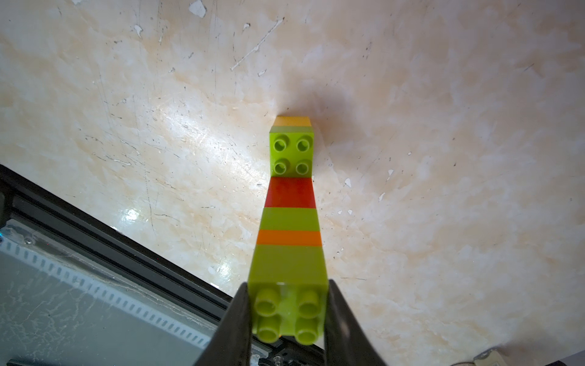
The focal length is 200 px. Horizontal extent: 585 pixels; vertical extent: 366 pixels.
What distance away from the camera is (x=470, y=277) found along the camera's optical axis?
0.869ft

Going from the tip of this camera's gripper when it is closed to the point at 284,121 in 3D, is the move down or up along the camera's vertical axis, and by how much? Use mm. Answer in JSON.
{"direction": "up", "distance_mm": 95}

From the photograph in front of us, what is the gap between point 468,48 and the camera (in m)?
0.167

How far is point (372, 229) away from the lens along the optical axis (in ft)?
0.796

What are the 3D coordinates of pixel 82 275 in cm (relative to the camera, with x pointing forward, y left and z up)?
(29.3, 29.1, -13.3)

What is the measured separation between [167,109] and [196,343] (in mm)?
358

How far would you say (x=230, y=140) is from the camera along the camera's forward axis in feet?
0.682

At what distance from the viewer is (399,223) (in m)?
0.237

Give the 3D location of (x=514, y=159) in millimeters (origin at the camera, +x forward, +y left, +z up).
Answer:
(202, -226, 15)

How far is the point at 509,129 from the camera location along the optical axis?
0.191 metres

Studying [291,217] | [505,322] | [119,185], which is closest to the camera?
[291,217]

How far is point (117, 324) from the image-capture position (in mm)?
337

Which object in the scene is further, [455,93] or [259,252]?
[455,93]

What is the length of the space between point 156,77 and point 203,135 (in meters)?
0.061

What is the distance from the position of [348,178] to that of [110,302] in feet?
1.290

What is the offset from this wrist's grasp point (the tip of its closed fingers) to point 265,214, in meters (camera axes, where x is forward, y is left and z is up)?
(0.021, 0.012, 0.030)

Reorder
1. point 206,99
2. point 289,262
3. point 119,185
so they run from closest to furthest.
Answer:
point 289,262, point 206,99, point 119,185

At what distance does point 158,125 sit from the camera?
206 mm

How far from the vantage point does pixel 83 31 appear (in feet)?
0.579

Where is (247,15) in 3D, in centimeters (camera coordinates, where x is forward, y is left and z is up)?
(16.6, 3.0, 12.1)

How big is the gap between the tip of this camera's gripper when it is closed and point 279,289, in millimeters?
17

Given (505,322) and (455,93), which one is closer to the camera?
(455,93)

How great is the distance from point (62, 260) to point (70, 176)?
13.2cm

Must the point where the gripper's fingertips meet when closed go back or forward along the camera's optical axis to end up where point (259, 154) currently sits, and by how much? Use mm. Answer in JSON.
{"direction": "forward", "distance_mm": 117}

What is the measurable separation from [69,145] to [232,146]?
0.580ft

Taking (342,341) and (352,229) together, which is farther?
(352,229)

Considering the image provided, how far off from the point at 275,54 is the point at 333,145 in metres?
0.093
